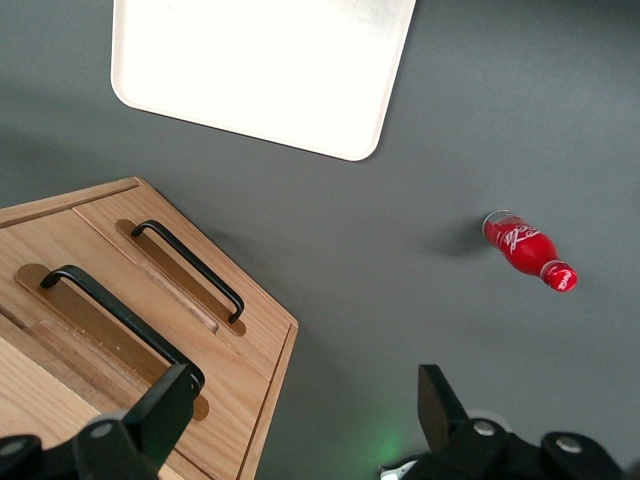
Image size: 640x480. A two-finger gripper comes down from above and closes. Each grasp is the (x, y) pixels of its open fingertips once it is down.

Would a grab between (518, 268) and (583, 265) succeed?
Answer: Yes

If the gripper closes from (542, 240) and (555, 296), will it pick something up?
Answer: Yes

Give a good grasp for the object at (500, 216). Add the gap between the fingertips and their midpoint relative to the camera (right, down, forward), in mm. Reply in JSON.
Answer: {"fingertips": [[528, 281], [563, 248]], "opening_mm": 50, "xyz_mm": [240, 27, 416]}

